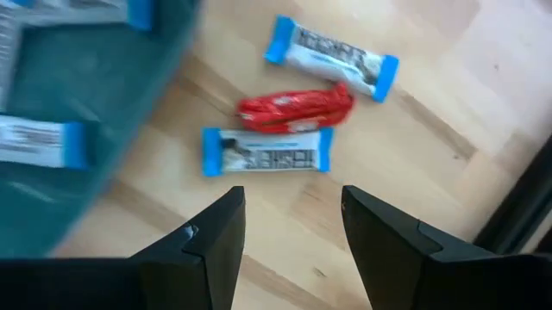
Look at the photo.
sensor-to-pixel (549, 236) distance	229 mm.
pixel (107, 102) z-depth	191 mm.
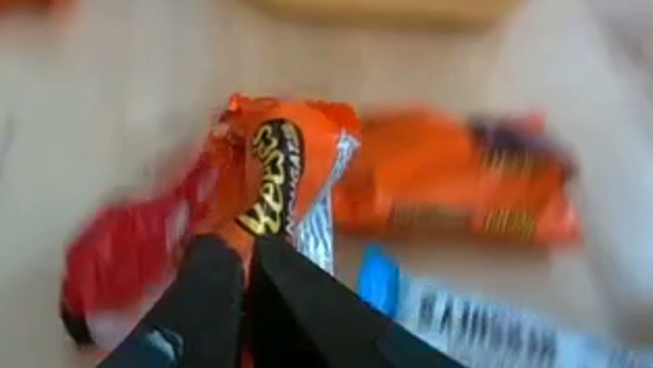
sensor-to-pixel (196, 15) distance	240 mm.
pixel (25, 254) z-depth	162 mm.
